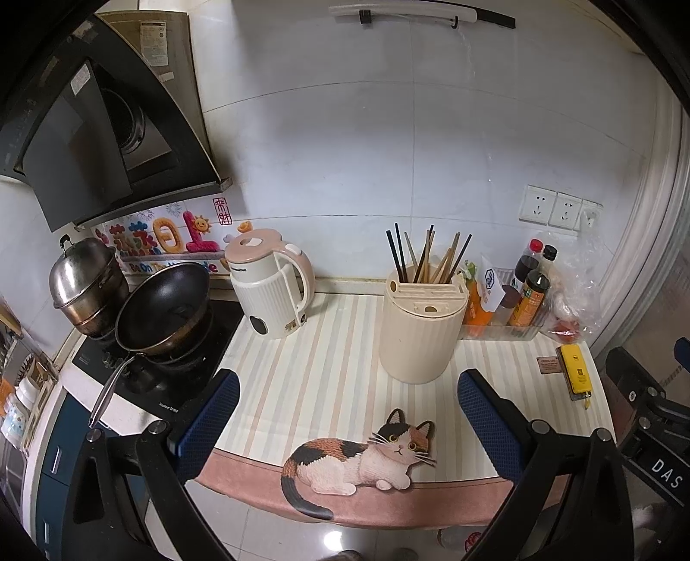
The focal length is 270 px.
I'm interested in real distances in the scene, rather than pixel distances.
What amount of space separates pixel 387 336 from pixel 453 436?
22.6 cm

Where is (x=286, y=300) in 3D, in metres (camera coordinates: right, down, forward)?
(-0.131, 0.019, 0.552)

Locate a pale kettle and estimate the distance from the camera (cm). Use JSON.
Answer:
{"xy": [270, 287], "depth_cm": 51.0}

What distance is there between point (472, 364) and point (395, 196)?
393 millimetres

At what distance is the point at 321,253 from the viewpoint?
0.63 meters

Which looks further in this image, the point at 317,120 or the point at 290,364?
the point at 290,364

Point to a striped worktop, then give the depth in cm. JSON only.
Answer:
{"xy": [311, 380], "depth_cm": 51.1}

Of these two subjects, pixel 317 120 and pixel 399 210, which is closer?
pixel 317 120

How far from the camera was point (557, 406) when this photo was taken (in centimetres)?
39.3

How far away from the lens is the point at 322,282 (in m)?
0.68

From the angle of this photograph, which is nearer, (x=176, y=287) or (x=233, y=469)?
(x=233, y=469)

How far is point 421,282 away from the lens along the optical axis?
0.45 metres

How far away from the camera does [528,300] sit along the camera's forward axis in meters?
0.47

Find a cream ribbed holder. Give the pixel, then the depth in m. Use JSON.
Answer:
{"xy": [421, 332], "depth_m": 0.385}

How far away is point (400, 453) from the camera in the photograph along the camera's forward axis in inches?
15.28

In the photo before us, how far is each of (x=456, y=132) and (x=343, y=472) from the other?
0.64 m

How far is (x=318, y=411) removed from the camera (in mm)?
460

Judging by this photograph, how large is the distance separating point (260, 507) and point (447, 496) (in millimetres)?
319

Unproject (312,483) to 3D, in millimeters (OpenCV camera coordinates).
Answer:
(-60, 319, 353)

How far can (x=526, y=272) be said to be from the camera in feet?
1.62
